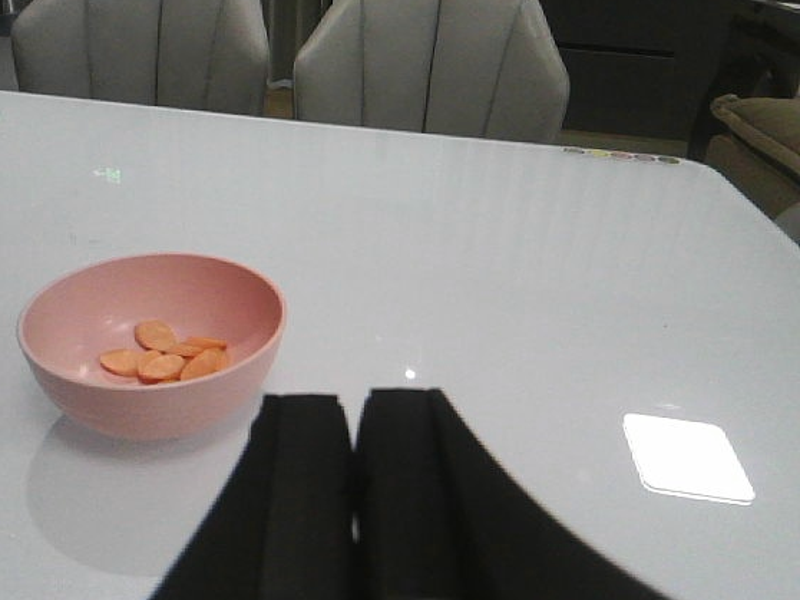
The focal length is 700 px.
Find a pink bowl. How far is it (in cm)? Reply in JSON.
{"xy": [85, 315], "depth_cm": 39.3}
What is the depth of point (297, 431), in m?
0.11
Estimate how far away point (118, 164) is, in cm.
72.8
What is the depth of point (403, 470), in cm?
9.8
